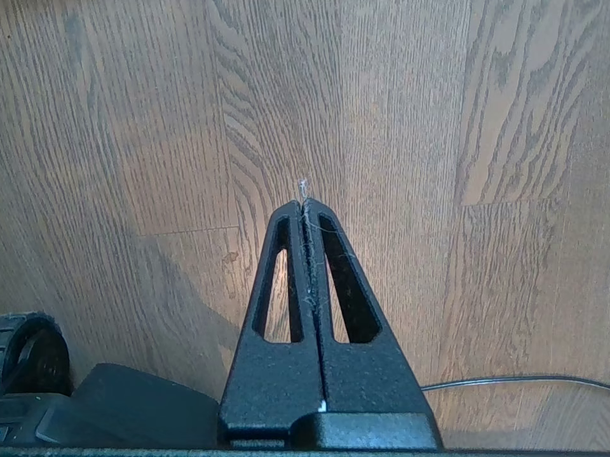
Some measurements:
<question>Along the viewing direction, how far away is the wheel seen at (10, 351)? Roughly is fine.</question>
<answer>41 centimeters</answer>
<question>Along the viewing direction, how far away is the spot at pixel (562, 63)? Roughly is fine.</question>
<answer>43 centimeters</answer>
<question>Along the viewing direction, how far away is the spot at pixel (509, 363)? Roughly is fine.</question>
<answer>58 centimeters</answer>
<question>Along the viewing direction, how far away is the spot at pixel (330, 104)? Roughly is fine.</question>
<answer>43 centimeters</answer>
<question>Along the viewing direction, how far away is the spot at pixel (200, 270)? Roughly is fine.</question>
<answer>49 centimeters</answer>
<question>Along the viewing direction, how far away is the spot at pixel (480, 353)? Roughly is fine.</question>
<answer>57 centimeters</answer>
